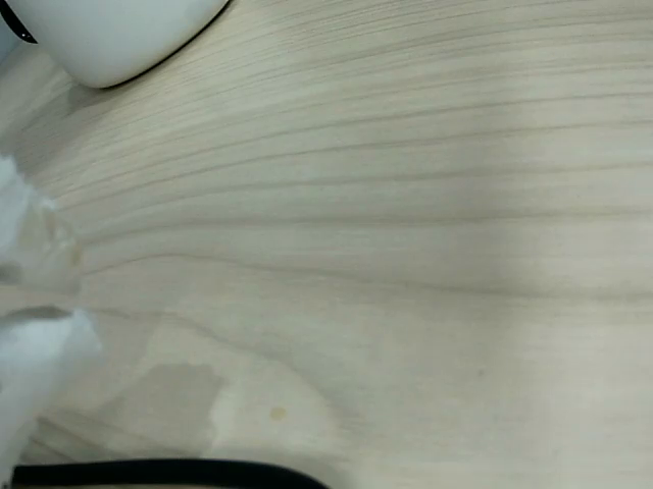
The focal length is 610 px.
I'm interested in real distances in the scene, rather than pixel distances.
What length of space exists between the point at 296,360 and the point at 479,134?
0.049 metres

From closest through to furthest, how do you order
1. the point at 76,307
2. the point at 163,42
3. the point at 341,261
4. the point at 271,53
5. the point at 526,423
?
the point at 526,423, the point at 341,261, the point at 76,307, the point at 271,53, the point at 163,42

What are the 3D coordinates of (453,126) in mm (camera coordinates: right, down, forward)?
(18, -23, 105)

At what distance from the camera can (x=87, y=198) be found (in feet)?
0.509

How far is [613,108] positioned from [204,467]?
0.087m

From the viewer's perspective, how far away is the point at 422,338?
8.1 cm

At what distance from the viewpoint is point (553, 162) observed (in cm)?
9.0

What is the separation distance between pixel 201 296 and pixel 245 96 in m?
0.062

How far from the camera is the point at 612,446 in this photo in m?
0.060

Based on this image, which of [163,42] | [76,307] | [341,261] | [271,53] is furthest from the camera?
[163,42]

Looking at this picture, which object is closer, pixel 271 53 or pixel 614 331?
pixel 614 331

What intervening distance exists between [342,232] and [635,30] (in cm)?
7.2

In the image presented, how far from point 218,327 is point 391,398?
1.42 inches

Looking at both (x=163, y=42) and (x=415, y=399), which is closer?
(x=415, y=399)

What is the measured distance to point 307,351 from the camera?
89 mm

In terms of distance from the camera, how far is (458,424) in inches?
2.81

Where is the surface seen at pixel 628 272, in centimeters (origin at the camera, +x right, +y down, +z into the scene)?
(3.6, 0.2, 7.3)

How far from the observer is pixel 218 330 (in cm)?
10.0

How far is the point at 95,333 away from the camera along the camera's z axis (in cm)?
11.5

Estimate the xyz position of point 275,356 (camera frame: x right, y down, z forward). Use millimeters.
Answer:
(-12, 15, 91)

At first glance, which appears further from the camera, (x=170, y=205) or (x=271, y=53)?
(x=271, y=53)

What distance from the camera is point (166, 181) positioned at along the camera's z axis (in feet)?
0.451

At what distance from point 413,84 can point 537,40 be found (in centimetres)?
2.8
